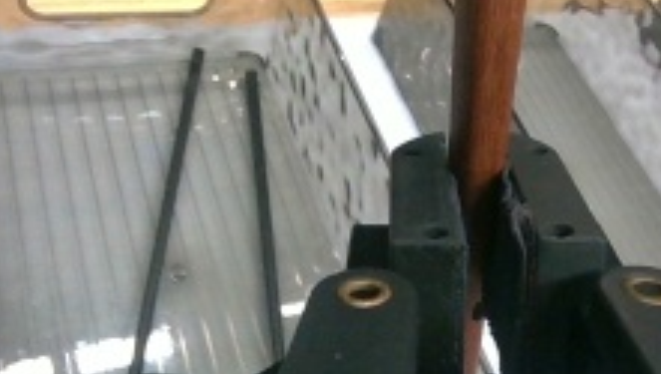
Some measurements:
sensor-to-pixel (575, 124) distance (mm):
410
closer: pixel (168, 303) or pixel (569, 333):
pixel (569, 333)
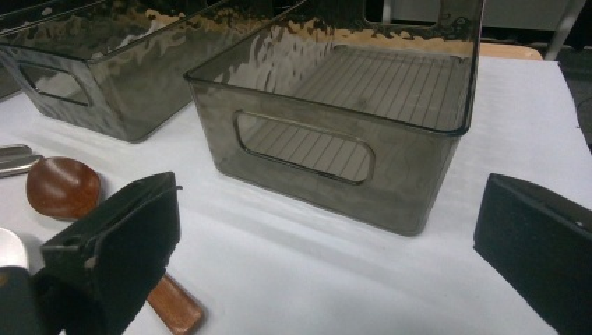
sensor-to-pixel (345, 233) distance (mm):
180
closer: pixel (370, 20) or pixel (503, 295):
pixel (503, 295)
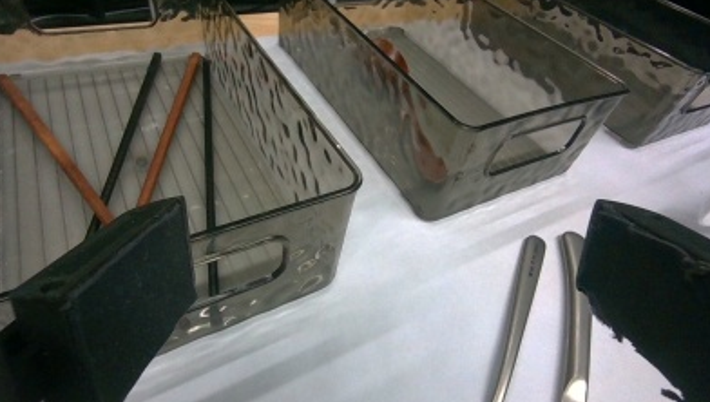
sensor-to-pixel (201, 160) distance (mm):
259
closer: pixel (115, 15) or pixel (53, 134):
pixel (53, 134)
